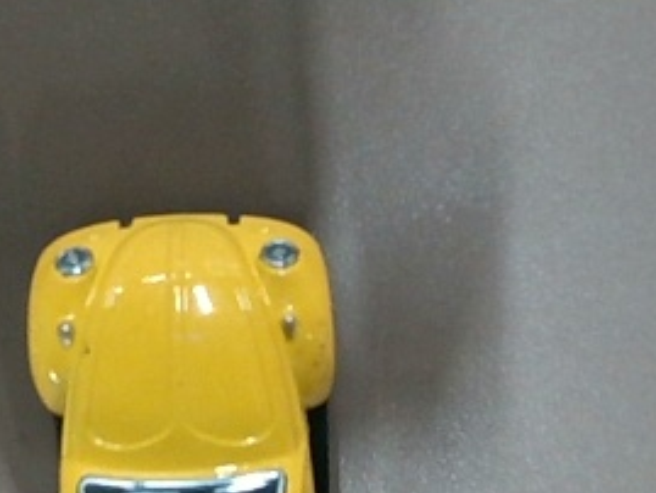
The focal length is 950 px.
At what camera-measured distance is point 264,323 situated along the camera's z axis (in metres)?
0.136

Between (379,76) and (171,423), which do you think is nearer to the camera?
(171,423)

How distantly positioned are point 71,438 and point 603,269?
0.093 meters

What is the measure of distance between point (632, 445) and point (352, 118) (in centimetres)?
7.7

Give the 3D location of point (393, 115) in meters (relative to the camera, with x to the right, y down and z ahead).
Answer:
(0.011, -0.022, 0.156)

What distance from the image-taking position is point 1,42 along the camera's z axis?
148mm

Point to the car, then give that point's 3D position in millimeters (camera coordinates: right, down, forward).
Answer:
[181, 477], at (-20, 31, 128)

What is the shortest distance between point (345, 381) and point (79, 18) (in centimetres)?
7.6

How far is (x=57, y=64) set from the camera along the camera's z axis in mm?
149

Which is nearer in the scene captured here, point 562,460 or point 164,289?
point 164,289

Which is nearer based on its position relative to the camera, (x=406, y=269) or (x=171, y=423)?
(x=171, y=423)

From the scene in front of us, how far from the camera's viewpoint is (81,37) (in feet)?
0.488

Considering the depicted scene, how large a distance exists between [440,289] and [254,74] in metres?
0.048

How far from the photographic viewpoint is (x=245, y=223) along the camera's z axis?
0.478 ft

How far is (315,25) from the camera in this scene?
0.152m

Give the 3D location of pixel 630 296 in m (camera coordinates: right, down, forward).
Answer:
(0.052, 0.008, 0.167)

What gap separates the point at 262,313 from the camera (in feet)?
0.446

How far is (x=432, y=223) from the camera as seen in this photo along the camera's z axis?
16.1 cm
